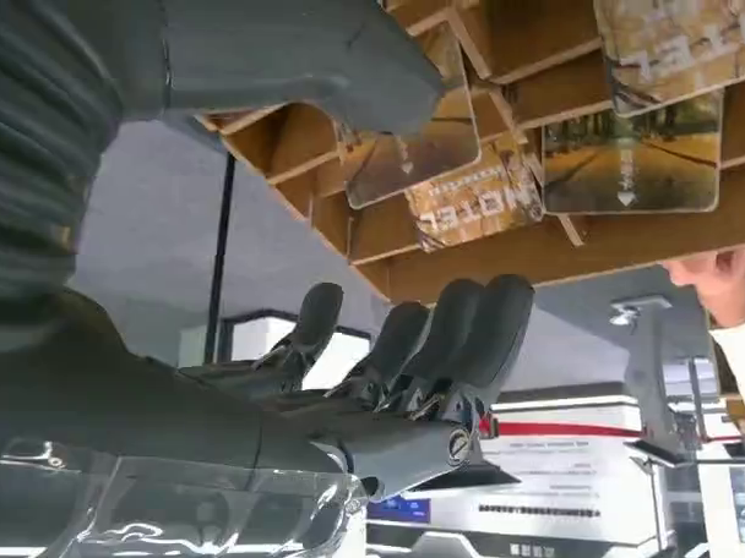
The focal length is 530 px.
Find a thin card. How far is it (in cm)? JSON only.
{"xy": [630, 165], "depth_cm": 18.1}
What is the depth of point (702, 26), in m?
0.138
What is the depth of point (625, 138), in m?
0.180
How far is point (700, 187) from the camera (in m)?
0.176
